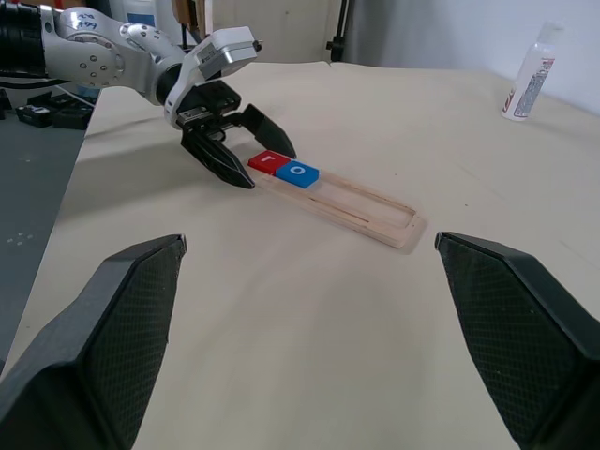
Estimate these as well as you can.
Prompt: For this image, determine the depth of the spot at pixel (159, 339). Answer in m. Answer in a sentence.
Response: The image puts the spot at pixel (159, 339) at a depth of 0.083 m.

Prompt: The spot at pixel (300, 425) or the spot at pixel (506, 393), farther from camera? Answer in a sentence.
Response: Comparing how far the spot at pixel (300, 425) and the spot at pixel (506, 393) are from the camera, the farther is the spot at pixel (300, 425).

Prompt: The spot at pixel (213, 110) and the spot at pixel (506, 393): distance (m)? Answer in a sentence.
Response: The distance separating the spot at pixel (213, 110) and the spot at pixel (506, 393) is roughly 0.333 m.

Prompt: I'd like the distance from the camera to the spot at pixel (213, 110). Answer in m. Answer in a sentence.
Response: Judging by eye, the spot at pixel (213, 110) is 0.350 m from the camera.

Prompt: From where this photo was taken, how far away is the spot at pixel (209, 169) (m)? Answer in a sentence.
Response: From the viewpoint of this photo, the spot at pixel (209, 169) is 0.352 m away.

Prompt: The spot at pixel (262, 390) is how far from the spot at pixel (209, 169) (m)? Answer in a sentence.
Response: The distance of the spot at pixel (209, 169) from the spot at pixel (262, 390) is about 0.223 m.

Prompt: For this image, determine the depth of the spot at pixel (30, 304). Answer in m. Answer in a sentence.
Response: The depth at the spot at pixel (30, 304) is 0.222 m.

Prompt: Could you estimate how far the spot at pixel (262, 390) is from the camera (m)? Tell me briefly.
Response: The spot at pixel (262, 390) sits 0.188 m from the camera.

